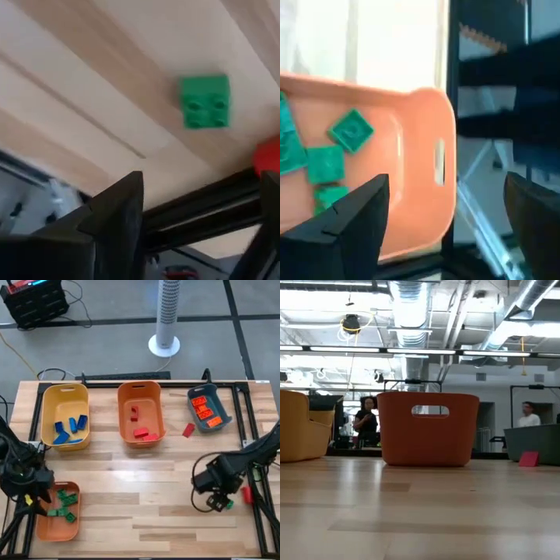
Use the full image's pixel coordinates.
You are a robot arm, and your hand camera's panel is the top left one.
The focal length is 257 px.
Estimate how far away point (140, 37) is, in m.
0.158
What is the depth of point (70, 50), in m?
0.165
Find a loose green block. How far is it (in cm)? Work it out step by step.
Pixel: (205, 102)
Opposite edges: (203, 75), (206, 128)
Size in pixels = √((206 − 203)² + (128 − 75)²) = 53 px
Actual size ≈ 3.7 cm
Depth = focal length × actual size / size in pixels = 257 × 3.7 / 53 = 17.9 cm
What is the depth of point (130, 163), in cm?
24.8
